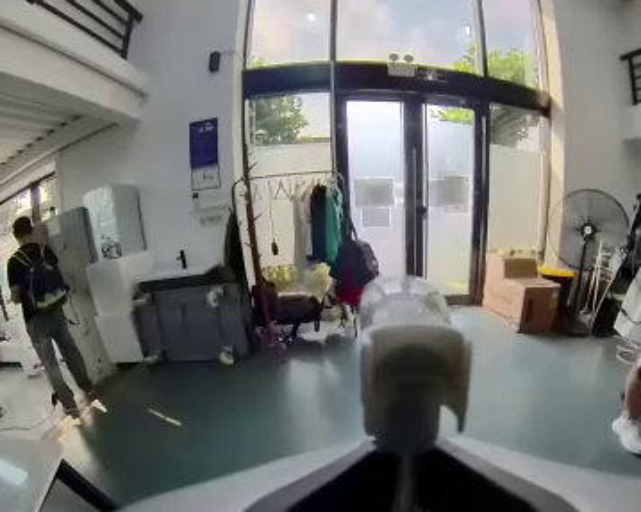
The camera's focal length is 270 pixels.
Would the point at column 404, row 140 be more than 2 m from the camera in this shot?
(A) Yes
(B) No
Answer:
A
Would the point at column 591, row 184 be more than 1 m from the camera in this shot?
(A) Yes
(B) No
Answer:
A
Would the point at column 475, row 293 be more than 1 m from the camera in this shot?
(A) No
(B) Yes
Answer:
B
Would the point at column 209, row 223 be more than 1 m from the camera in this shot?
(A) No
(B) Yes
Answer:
B
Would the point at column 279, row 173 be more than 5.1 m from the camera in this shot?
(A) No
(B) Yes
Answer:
A
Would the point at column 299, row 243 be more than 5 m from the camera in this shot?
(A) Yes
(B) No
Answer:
B
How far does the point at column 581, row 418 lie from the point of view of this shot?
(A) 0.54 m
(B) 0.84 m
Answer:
B
